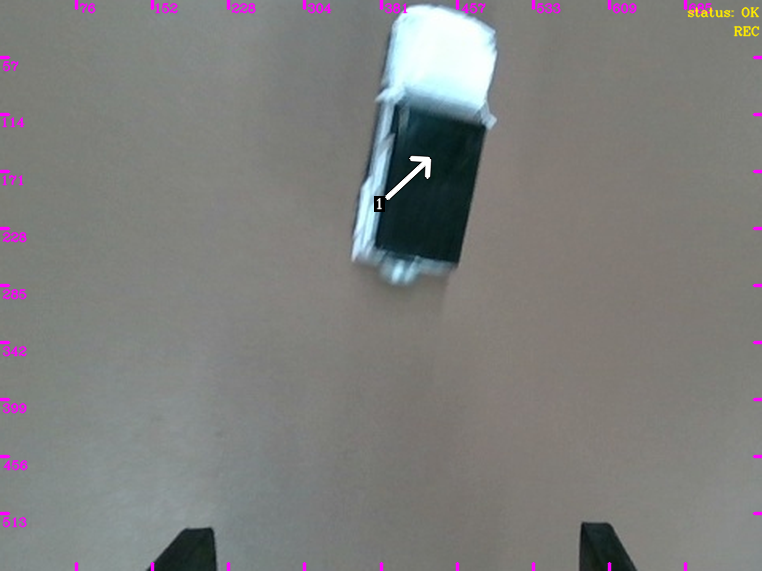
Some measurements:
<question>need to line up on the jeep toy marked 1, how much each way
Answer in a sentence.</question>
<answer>The move is 0.1 in to the right and 4.8 in up.</answer>
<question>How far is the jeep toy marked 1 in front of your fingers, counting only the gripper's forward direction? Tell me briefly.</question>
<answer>5.8 in along the approach axis.</answer>
